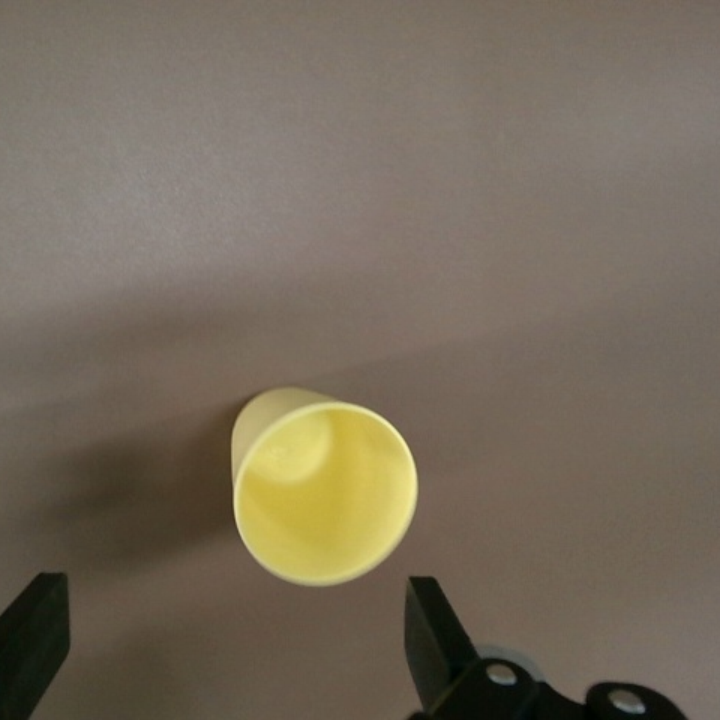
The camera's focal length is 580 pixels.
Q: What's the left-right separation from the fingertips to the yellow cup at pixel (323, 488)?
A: Probably 3.5 centimetres right.
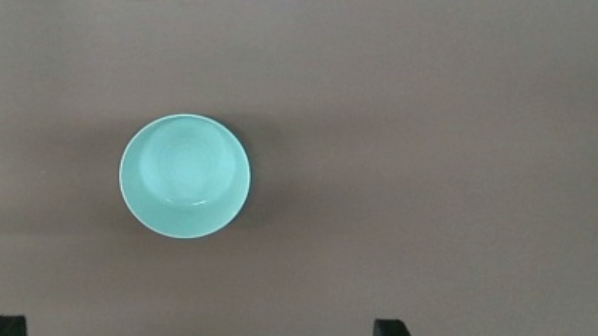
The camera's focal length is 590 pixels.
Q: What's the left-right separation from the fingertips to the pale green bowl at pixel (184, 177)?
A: Probably 4.5 centimetres left.
